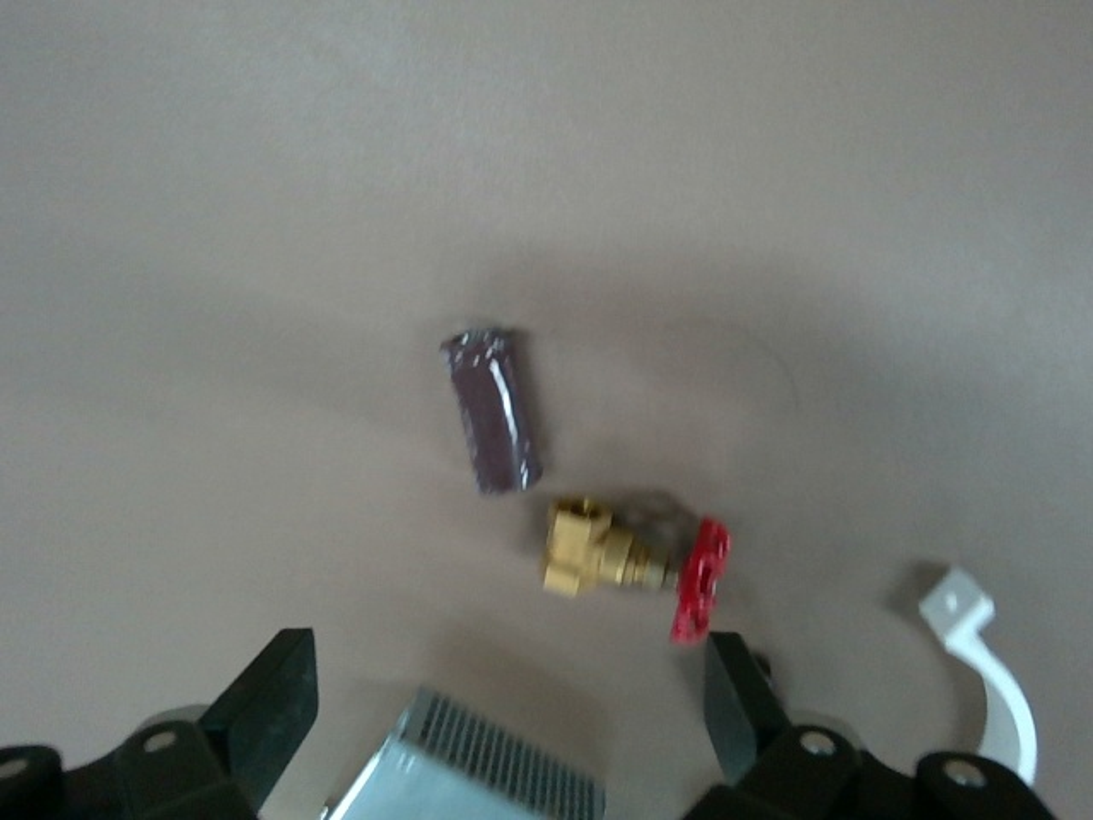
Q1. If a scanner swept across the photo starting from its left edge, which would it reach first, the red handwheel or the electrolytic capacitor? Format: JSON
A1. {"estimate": "the electrolytic capacitor"}

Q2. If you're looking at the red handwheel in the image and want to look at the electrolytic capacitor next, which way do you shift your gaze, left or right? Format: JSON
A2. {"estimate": "left"}

